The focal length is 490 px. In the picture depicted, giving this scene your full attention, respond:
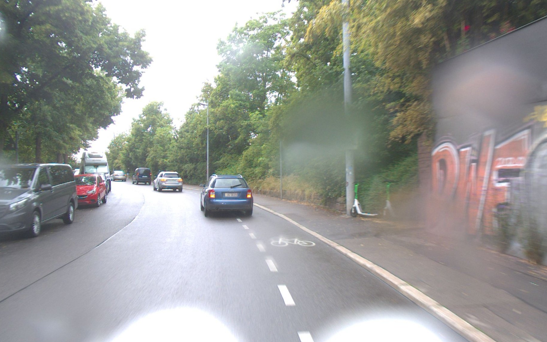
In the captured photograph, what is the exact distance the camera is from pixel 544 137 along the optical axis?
24.5ft

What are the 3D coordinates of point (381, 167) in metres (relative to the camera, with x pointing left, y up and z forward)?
(-3.67, 0.10, 16.53)

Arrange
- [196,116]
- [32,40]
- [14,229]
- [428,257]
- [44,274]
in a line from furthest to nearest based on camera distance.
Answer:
1. [196,116]
2. [32,40]
3. [14,229]
4. [428,257]
5. [44,274]

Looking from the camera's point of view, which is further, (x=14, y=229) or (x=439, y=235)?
(x=14, y=229)

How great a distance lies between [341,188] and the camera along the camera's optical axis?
59.7ft

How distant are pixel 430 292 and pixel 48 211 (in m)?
11.2

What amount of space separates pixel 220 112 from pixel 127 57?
78.8 ft

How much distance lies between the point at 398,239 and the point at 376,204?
5022 mm

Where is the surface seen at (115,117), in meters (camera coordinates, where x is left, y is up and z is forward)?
(8.69, 2.82, 26.73)

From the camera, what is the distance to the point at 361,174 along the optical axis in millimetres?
16950

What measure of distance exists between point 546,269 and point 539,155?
1703 millimetres

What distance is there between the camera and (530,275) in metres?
6.57

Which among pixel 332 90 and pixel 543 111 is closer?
pixel 543 111

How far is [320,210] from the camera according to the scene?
18.3 m

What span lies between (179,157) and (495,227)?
52.0 metres

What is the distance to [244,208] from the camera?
53.6 ft

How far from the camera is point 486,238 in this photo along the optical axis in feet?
28.5

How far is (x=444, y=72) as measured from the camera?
11006mm

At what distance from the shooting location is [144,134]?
69.8 metres

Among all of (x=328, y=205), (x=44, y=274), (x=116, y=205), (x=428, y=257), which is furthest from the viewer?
(x=116, y=205)

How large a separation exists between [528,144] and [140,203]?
1936cm

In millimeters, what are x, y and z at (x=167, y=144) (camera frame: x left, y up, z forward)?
(14129, 3400, 64409)
